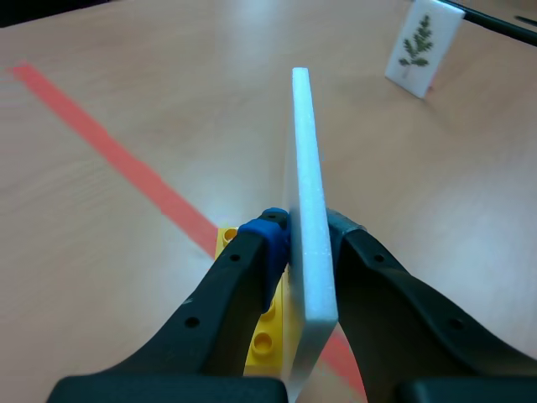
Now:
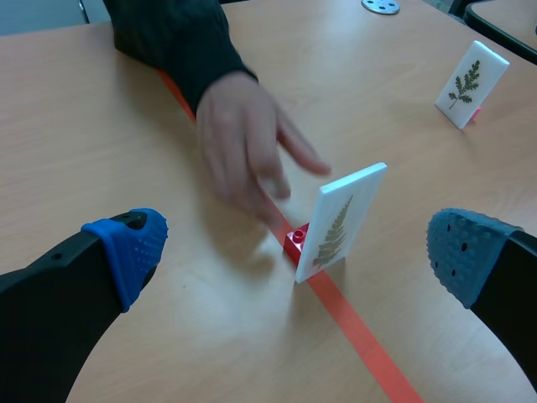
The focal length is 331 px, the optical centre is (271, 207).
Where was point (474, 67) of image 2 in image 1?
[423, 24]
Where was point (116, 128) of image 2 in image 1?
out of view
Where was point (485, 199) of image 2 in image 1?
[475, 174]
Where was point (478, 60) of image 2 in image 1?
[427, 15]
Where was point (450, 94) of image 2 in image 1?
[400, 61]
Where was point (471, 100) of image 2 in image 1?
[426, 62]
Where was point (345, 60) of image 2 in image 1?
[272, 43]
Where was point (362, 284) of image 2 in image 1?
hidden
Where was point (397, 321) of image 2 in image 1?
hidden
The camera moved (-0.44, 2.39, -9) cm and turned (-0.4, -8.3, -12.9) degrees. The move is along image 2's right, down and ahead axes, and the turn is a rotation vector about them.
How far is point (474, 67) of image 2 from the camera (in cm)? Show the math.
Match in image 1: (423, 24)
Lens distortion: small
Without the rotation = (423, 24) rotated by (0.4, 8.3, 12.9) degrees = (529, 52)
Parallax in x = 529 - 474 = 55 px
Pixels from centre = 529 - 271 = 258 px
Depth = (focal length * move right - pixels from centre * move ahead) / parallax = (331 * (-0.44) - 258 * (-9)) / 55 = (-145.64 - (-2322)) / 55 = 2176.36 / 55 = 39.6 cm
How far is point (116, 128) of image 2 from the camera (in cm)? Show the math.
Match in image 1: out of view, so can't triangulate
Depth: about 35.3 cm
